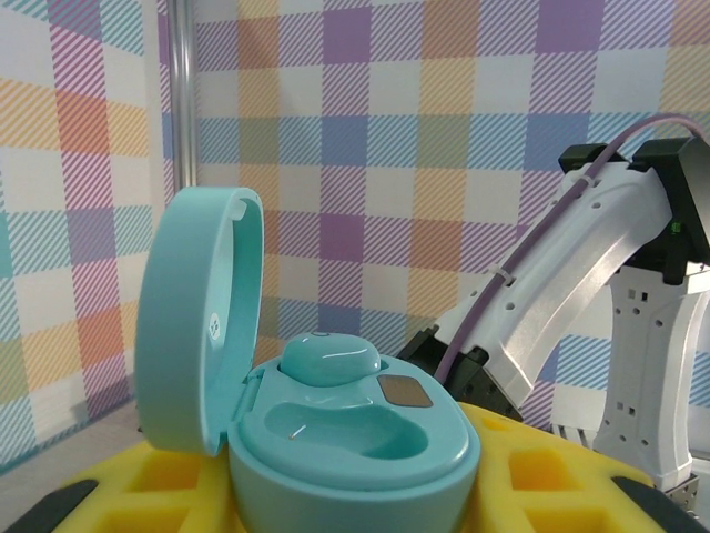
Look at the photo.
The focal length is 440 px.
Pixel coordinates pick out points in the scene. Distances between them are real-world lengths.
The point at [632, 27] and the point at [160, 168]: distance?

82 cm

Report the depth value at the point at [325, 83].

78 cm

Depth estimate for the point at [632, 27], please.

62 cm

What is the depth value of the point at [40, 438]?

66 cm

